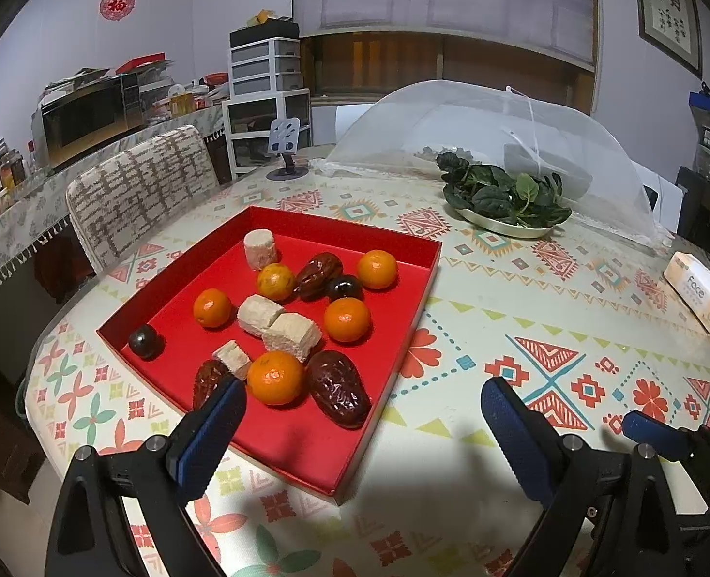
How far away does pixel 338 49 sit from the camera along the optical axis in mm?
1265

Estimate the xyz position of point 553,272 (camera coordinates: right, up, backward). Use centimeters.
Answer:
(23.1, 2.0, -29.2)

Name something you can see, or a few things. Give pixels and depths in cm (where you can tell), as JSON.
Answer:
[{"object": "small dark round fruit", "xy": [144, 341], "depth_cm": 19.3}, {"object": "larger date", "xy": [339, 395], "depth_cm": 16.0}, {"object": "white mesh food cover", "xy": [462, 127]}, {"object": "patterned tablecloth", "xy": [534, 315], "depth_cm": 24.0}, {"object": "pale tissue pack", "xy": [697, 294]}, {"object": "shallow red cardboard tray", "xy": [416, 277], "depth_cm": 28.0}]

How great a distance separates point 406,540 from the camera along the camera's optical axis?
0.11 meters

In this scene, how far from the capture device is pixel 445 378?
0.20 metres

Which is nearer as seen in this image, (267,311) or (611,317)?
(267,311)

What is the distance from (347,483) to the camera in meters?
0.13

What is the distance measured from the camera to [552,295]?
262 mm

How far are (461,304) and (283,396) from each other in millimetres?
172

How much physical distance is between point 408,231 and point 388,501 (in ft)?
0.96

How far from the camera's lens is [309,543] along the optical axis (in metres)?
0.11

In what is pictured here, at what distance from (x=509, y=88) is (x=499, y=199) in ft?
1.39

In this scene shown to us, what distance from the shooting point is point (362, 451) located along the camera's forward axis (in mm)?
147

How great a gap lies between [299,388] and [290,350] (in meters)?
0.03

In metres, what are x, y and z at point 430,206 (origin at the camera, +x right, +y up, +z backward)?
(0.108, 0.119, -0.412)

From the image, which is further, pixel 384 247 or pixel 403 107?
pixel 403 107

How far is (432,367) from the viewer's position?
205mm

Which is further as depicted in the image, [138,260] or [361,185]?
[361,185]
